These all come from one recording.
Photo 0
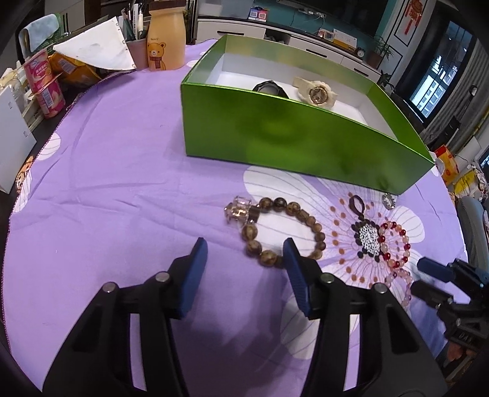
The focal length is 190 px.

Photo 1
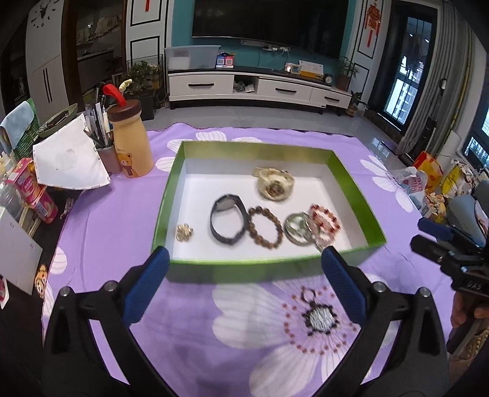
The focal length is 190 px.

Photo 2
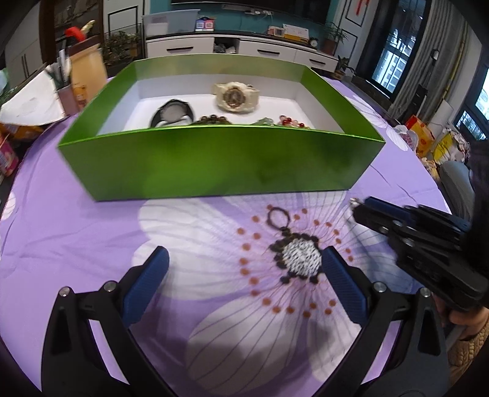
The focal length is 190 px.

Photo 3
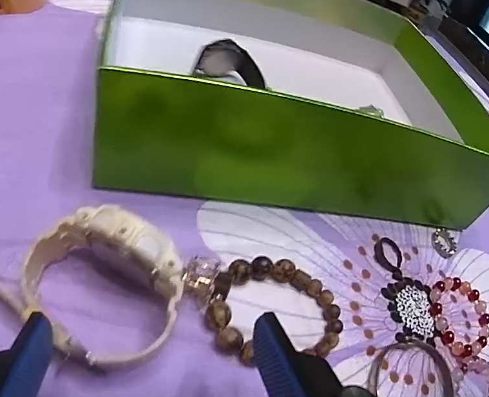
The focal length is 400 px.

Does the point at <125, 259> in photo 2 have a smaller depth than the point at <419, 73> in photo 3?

Yes.

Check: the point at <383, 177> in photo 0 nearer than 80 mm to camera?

No.

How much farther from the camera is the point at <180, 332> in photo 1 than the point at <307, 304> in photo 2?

43 mm.

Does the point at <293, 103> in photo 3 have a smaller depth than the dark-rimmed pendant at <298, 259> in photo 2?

No.

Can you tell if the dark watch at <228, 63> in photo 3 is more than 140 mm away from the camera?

Yes.

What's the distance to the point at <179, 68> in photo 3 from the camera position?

283 mm.

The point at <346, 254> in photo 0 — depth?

142 mm.

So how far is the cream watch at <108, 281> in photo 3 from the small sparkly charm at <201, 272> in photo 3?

41 mm.

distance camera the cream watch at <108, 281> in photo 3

164 mm.

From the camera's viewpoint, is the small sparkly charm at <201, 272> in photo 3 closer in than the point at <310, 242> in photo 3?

Yes.

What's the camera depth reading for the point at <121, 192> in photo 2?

137 mm.

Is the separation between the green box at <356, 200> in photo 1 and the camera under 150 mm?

No.

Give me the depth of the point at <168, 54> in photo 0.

232 mm.

